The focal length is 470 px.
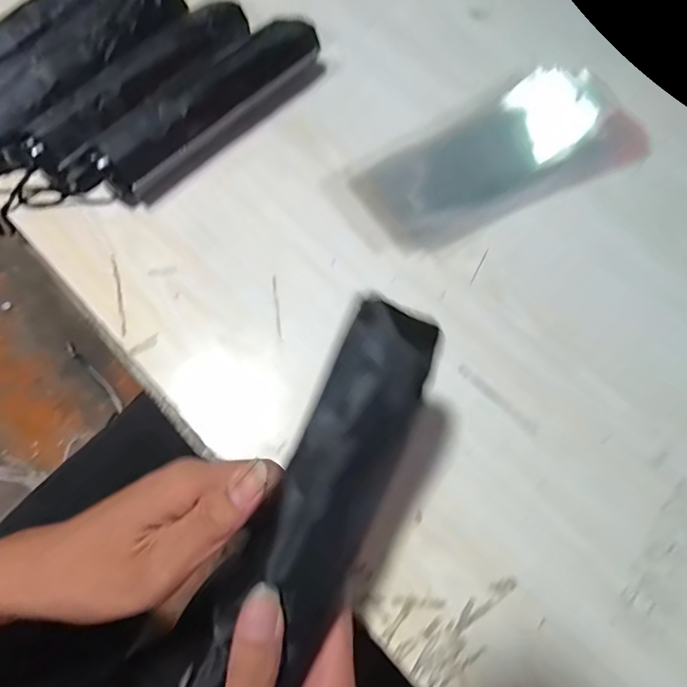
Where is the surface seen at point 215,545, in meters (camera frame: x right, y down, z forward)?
(-0.061, 0.096, 0.222)

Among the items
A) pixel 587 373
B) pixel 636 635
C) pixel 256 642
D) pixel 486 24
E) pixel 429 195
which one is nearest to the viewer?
pixel 256 642

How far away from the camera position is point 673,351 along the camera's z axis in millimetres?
391

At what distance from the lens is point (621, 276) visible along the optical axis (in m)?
0.418

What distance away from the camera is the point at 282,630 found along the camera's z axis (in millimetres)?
222

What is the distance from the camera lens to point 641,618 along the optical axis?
0.322 m

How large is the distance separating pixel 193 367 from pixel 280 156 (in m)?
0.212

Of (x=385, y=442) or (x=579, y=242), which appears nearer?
(x=385, y=442)

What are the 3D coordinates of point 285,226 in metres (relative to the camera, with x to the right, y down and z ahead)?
(-0.051, -0.103, 0.412)

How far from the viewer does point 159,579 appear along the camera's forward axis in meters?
0.216

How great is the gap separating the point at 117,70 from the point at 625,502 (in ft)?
1.785

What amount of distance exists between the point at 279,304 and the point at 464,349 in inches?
6.23

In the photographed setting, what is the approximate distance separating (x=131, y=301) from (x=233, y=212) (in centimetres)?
11.6

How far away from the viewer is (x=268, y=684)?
21.5 cm

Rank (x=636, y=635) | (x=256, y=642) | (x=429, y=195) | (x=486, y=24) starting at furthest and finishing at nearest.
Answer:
(x=486, y=24) > (x=429, y=195) > (x=636, y=635) > (x=256, y=642)

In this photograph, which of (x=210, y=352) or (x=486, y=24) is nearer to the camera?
(x=210, y=352)

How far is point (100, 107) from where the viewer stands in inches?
15.44

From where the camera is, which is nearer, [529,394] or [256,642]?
[256,642]

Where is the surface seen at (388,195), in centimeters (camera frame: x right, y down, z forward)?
(4.2, -13.6, 43.0)

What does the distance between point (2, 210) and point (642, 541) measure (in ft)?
1.894

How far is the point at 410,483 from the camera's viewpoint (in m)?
0.348

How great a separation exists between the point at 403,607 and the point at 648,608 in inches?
6.72

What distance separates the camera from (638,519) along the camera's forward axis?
34.3 cm
